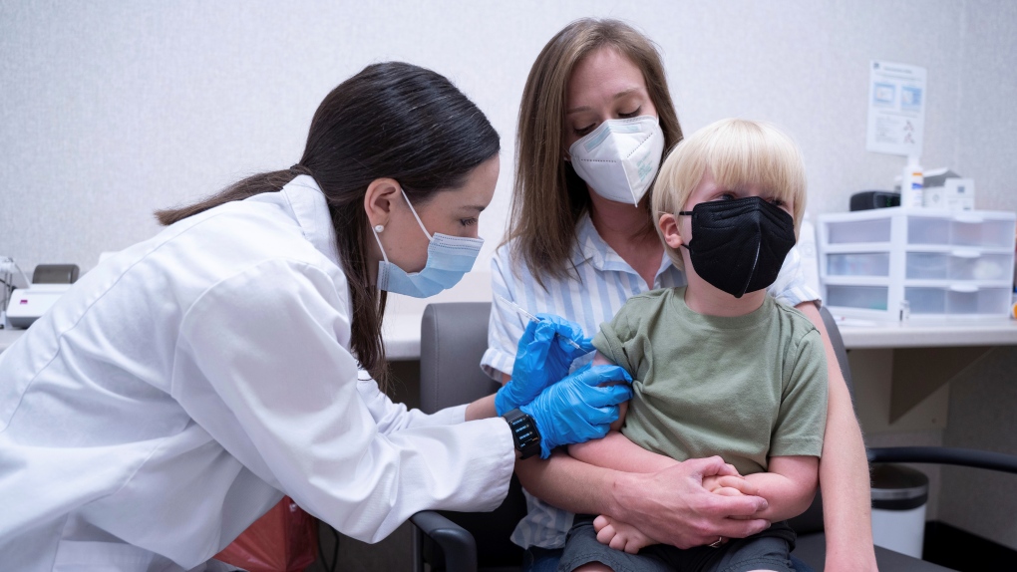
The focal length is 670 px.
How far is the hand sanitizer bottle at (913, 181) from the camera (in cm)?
251.4
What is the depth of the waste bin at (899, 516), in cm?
219.5
